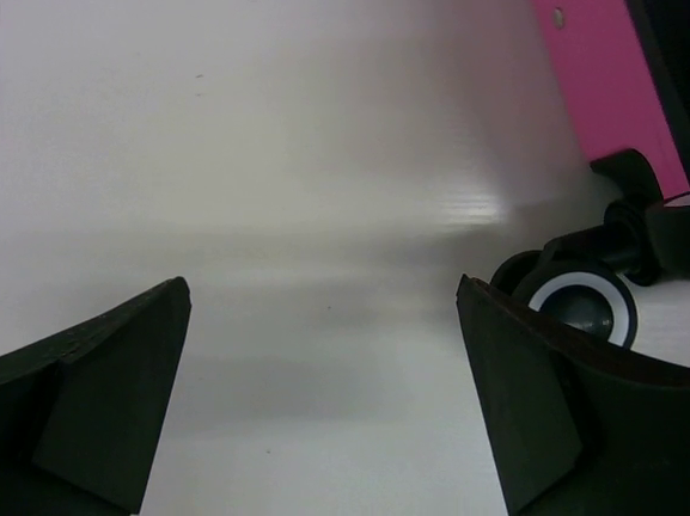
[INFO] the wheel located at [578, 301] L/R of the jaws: right
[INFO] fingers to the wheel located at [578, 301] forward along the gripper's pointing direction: 26 mm
